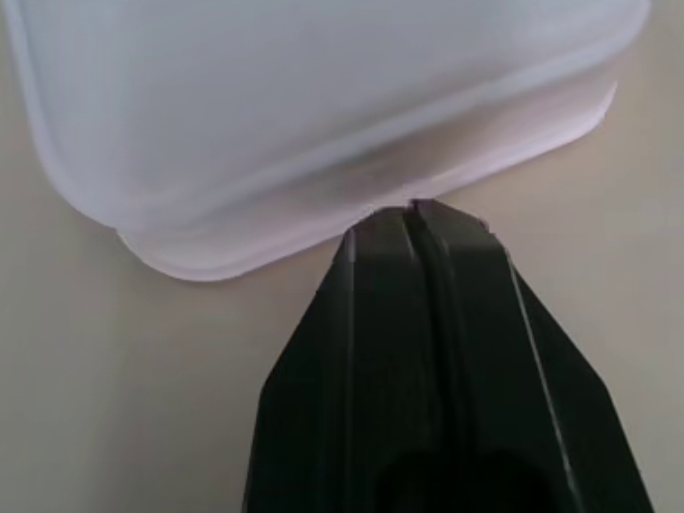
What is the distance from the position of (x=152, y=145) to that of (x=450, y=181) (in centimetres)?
4.3

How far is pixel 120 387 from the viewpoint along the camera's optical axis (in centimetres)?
10.6

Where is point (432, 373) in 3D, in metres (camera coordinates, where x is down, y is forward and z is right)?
(0.010, 0.062, 0.008)

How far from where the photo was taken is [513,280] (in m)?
0.07

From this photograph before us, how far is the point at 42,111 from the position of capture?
0.325ft

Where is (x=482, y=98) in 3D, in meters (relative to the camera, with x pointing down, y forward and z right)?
(-0.020, 0.089, 0.018)

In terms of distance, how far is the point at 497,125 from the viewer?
9.5cm

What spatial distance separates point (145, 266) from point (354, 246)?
0.05m

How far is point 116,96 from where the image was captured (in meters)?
0.09

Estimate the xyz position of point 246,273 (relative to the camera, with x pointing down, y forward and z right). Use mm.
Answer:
(2, 108, -14)

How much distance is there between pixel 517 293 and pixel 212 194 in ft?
0.13

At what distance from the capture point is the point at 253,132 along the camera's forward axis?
89 millimetres

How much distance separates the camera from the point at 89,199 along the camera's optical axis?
93mm

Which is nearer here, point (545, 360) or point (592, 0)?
point (545, 360)

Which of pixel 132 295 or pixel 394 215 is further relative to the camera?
pixel 132 295

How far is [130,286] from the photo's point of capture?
112 mm

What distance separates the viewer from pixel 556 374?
0.06 meters

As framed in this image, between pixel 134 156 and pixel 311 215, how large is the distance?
0.082 ft
